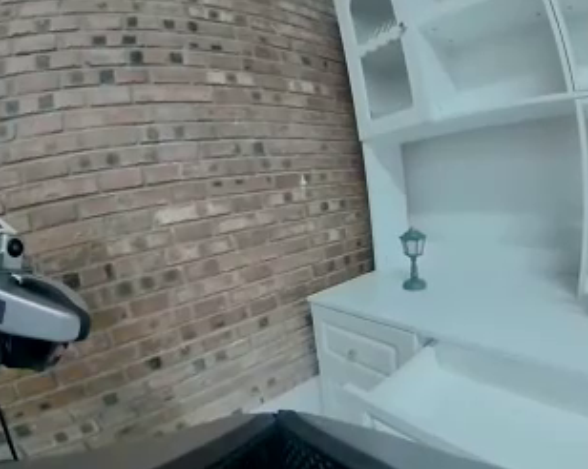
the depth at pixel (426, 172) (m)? 1.208m
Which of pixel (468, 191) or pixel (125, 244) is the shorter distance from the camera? pixel (125, 244)
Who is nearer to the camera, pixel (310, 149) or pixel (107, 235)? pixel (107, 235)
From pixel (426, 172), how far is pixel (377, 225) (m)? 0.359m
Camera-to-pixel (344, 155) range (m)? 1.221m
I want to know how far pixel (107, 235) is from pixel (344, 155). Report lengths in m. 0.947m
